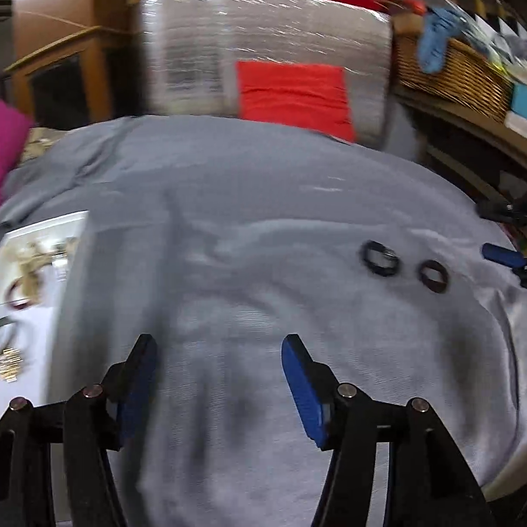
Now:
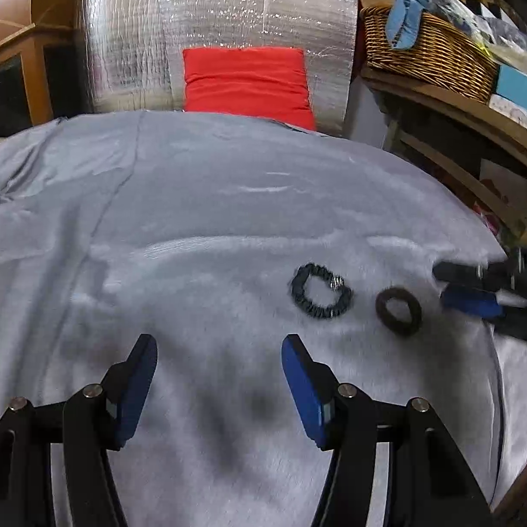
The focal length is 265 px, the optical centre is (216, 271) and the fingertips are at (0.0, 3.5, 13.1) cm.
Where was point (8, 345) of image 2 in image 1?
[132, 293]
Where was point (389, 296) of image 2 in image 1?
[425, 265]
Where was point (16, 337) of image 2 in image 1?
[139, 287]
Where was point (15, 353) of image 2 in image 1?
[140, 299]
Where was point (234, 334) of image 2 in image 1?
[325, 284]
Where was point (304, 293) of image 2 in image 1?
[368, 259]
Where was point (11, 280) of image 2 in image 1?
[120, 244]
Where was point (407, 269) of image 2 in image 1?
[438, 251]
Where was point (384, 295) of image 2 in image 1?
[422, 265]
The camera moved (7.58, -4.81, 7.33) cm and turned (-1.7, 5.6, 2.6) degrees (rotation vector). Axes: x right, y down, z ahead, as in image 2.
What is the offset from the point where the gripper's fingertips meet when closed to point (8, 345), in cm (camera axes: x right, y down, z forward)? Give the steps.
In image 1: (132, 293)
Lens distortion: too large to triangulate
Estimated depth ≈ 17.5 cm
Right of the camera ≈ -18.6 cm
Down from the camera ≈ 6.6 cm
Offset = (right, down, depth) − fingertips = (-18.6, 6.6, 17.5) − (0.0, 3.5, 13.1) = (-18.6, 3.1, 4.4) cm
Is that point where the fingertips would close? no
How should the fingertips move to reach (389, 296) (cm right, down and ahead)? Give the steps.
In image 1: (425, 265)
Lens distortion: too large to triangulate
Estimated depth ≈ 20.0 cm
Right of the camera ≈ 15.4 cm
Down from the camera ≈ 2.2 cm
Offset = (right, down, depth) − fingertips = (15.4, 2.2, 20.0) − (0.0, 3.5, 13.1) = (15.4, -1.3, 6.9) cm
Is that point where the fingertips would close? no
